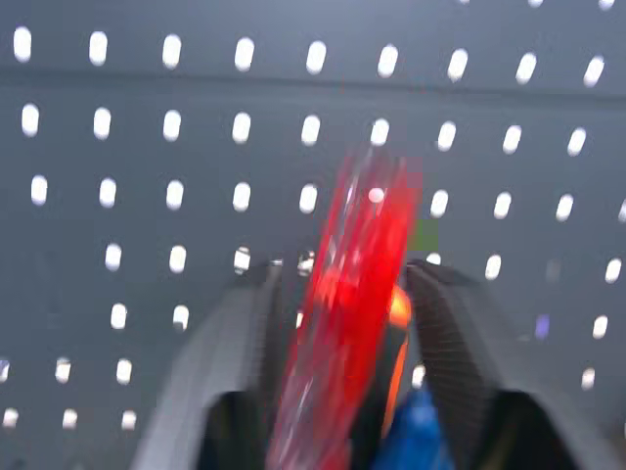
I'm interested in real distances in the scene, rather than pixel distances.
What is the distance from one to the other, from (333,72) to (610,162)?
10.3cm

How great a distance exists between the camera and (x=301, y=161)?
134 millimetres

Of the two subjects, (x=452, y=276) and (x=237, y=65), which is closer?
(x=452, y=276)

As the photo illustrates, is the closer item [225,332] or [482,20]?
[225,332]

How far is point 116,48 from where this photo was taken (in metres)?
0.12

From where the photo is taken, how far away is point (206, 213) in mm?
137

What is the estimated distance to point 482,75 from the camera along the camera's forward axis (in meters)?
0.13

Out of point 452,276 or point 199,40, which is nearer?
point 452,276

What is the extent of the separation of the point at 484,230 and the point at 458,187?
19mm

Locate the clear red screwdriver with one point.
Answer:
(348, 293)

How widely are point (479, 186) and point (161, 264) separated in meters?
0.12

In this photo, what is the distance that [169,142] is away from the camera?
13.1cm

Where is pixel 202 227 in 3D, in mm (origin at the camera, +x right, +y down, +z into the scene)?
(-39, -3, 138)

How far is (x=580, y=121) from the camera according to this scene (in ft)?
0.44

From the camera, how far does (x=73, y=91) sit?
0.414 ft

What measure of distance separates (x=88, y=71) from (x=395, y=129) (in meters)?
0.10

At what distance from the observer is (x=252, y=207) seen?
137 millimetres

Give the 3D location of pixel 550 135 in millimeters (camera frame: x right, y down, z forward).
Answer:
(83, -35, 133)
